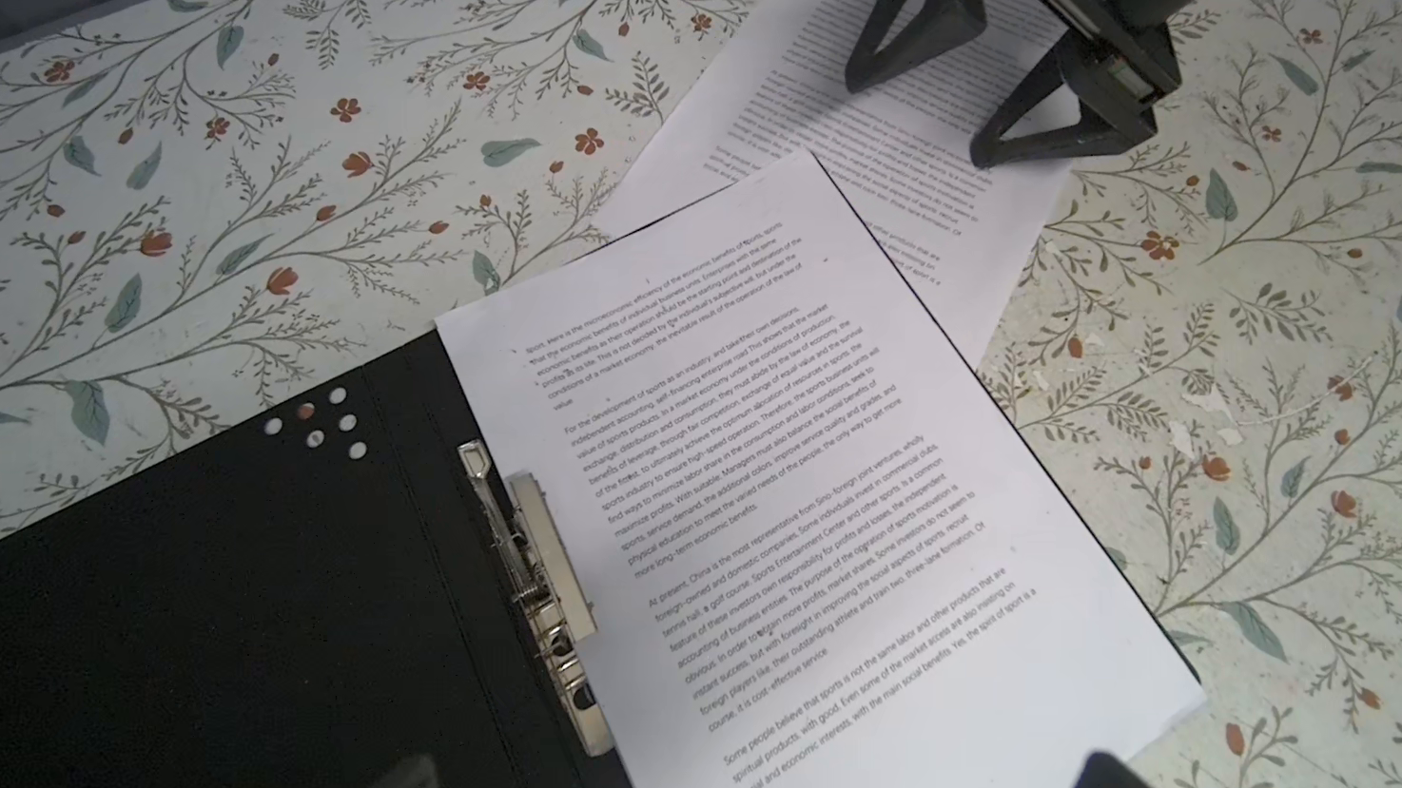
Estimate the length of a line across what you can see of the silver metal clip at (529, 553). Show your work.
True size: about 13.1 cm
Edge pixels: (483, 443), (611, 748)
Size in the image = sqrt((611 - 483)^2 + (748 - 443)^2) = 331 px
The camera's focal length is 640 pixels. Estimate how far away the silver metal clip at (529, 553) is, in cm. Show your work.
Distance from the camera = focal length * true size / size in the image = 640 * 13.1 / 331 = 25.3 cm
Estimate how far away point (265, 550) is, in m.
0.28
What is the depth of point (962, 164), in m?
0.36
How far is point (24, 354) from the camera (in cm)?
31.2
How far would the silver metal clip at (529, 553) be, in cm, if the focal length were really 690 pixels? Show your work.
Distance from the camera = focal length * true size / size in the image = 690 * 13.1 / 331 = 27.3 cm
